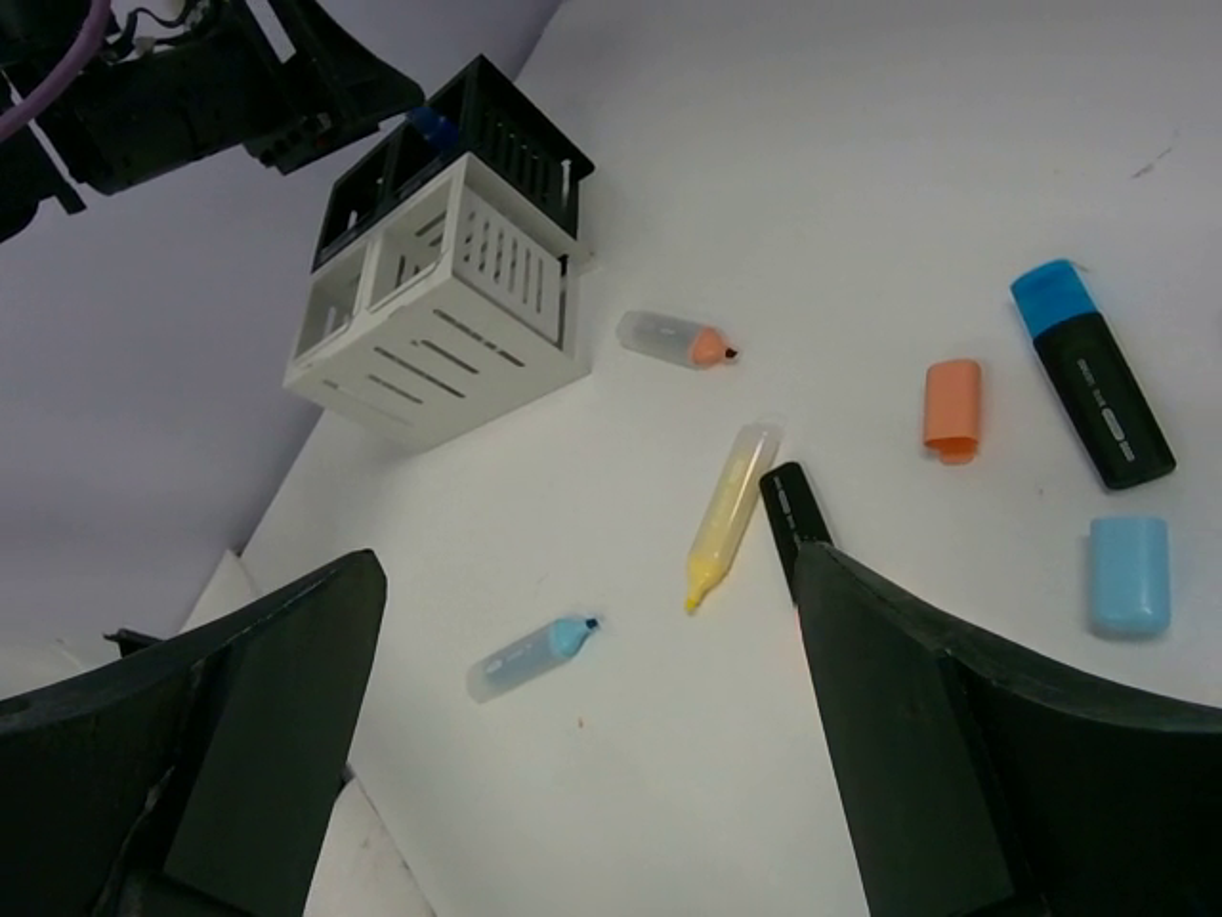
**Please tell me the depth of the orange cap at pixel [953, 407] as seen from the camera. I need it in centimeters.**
32.6 cm

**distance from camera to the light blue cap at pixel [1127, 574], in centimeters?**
26.1 cm

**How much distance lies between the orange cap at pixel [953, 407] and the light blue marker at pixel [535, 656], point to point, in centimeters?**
26.2 cm

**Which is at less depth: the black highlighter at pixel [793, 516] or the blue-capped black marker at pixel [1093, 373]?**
the blue-capped black marker

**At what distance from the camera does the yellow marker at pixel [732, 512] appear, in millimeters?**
390 mm

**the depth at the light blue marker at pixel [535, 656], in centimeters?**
43.9 cm

